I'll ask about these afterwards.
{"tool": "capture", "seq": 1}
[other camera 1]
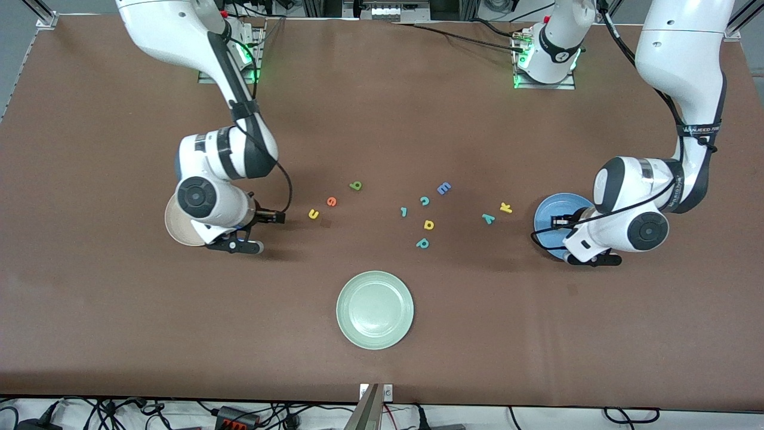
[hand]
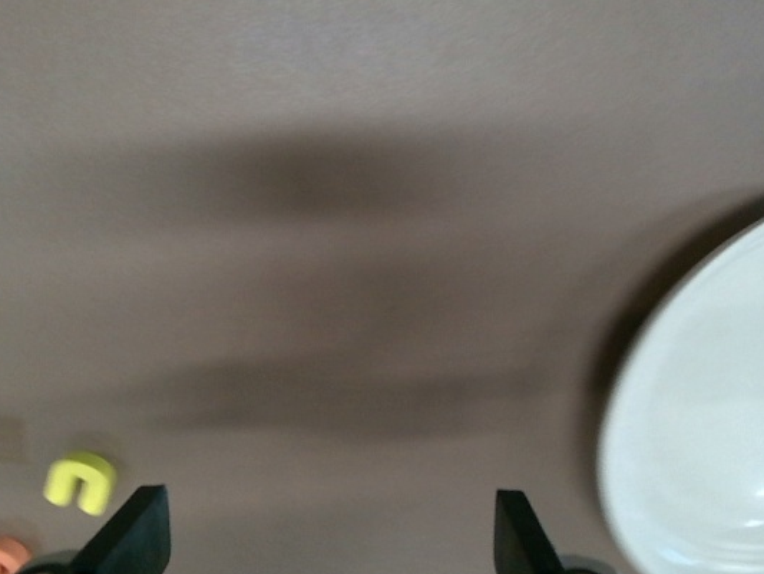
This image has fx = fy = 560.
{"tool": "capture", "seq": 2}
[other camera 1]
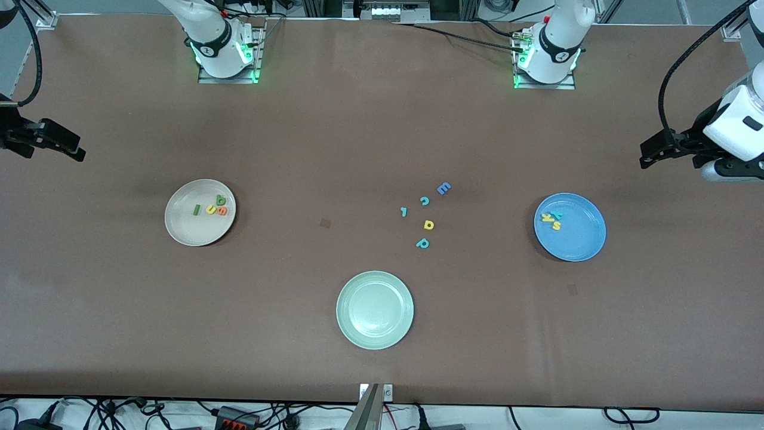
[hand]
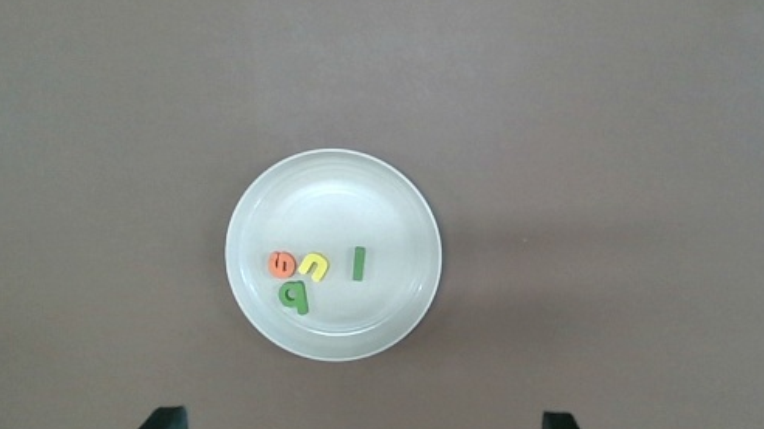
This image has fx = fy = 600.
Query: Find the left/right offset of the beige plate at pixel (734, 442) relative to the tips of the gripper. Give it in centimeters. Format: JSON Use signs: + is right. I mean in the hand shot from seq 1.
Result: {"right_cm": 16.7}
